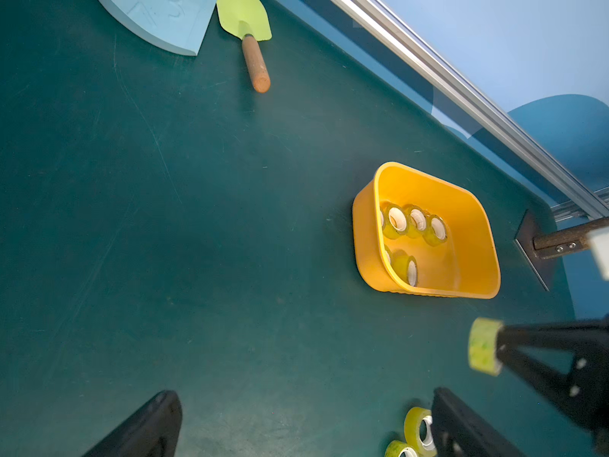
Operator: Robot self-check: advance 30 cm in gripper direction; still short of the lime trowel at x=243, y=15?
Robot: yes
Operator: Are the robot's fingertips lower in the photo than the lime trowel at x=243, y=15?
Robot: yes
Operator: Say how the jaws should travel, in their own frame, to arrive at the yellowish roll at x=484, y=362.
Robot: right by 14.3 cm, down by 8.5 cm and forward by 8.0 cm
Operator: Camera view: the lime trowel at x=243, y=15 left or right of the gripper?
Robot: left
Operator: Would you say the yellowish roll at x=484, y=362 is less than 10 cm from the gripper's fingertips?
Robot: no
